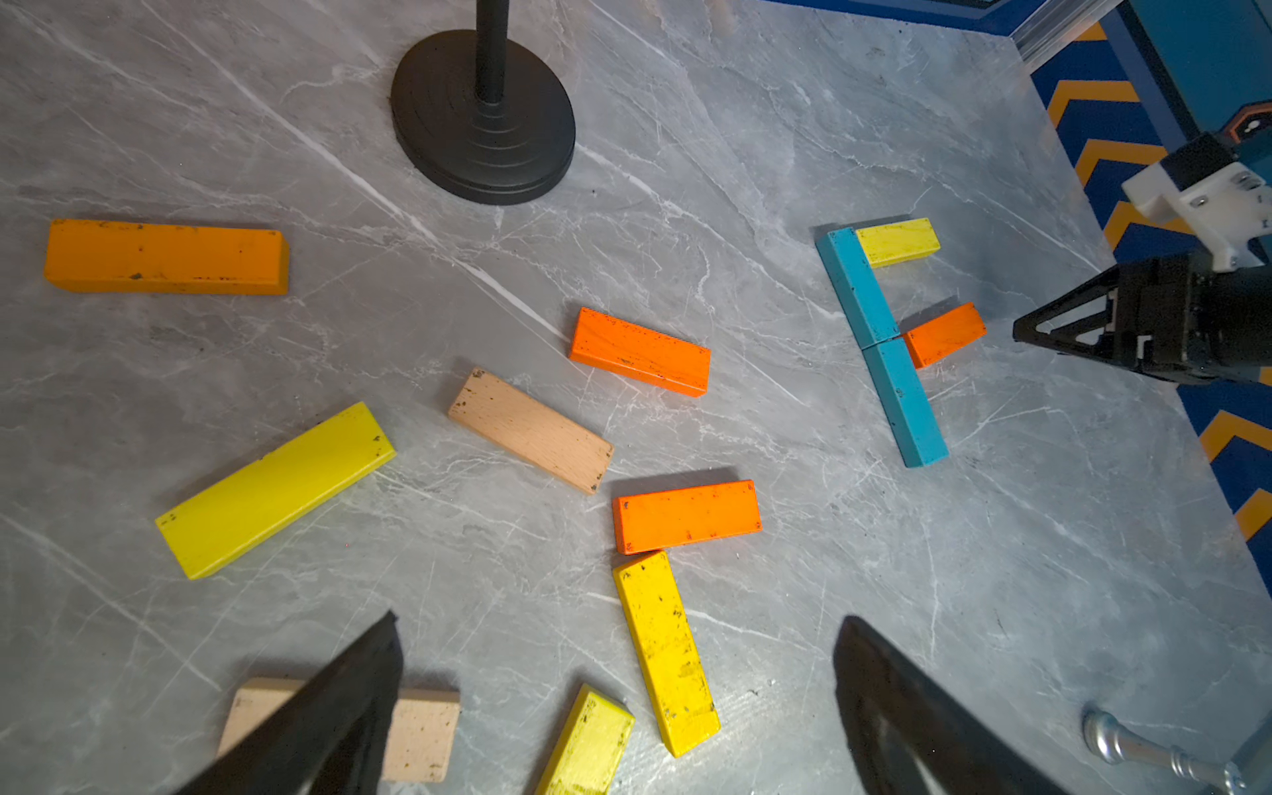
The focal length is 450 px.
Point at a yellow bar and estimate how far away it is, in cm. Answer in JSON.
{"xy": [275, 489], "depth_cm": 20.1}
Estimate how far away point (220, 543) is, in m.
0.190
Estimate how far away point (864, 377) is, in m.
0.345
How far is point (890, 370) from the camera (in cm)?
33.4
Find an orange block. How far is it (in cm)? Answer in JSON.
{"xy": [616, 346], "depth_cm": 27.1}
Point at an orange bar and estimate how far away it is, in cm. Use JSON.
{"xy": [956, 329], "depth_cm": 36.9}
